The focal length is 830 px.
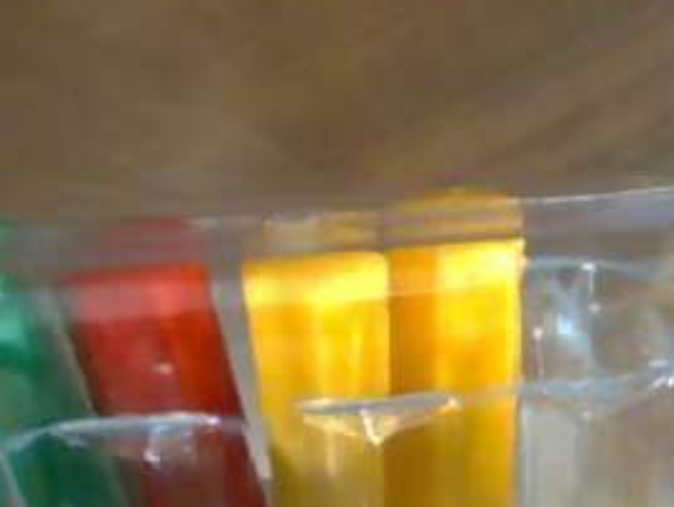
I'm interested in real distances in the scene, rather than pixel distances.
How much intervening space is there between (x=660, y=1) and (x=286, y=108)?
0.178ft

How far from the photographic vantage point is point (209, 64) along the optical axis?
12.3cm

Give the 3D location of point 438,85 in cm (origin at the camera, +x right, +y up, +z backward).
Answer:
(1.5, 2.4, -12.1)

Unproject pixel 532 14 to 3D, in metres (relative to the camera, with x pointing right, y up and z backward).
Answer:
(0.027, 0.033, -0.117)

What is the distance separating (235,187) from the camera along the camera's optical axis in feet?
0.426

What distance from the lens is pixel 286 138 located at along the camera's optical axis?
0.415ft

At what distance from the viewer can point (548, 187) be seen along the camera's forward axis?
0.125 metres

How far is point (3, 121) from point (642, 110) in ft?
0.315

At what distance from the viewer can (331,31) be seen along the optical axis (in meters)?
0.120

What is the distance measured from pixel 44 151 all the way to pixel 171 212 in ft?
0.071

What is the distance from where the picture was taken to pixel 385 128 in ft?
0.409

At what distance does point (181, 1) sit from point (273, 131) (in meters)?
0.022

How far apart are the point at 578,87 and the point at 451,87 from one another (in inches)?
0.72

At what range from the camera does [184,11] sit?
0.121 meters

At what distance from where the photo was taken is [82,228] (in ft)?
0.441

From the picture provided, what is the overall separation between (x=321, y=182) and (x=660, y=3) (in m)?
0.054

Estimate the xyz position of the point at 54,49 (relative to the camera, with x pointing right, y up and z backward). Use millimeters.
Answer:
(-42, 30, -125)

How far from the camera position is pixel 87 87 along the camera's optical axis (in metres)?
0.126
